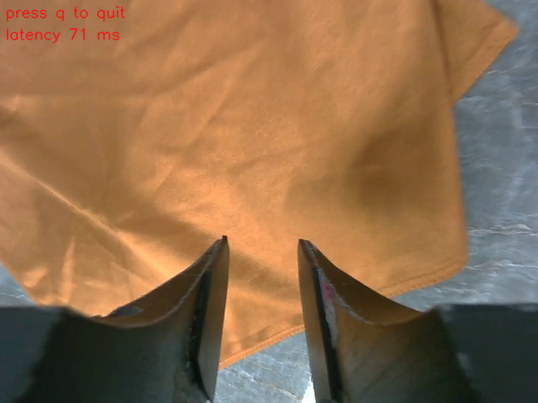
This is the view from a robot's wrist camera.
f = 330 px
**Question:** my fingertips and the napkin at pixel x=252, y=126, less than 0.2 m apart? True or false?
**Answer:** true

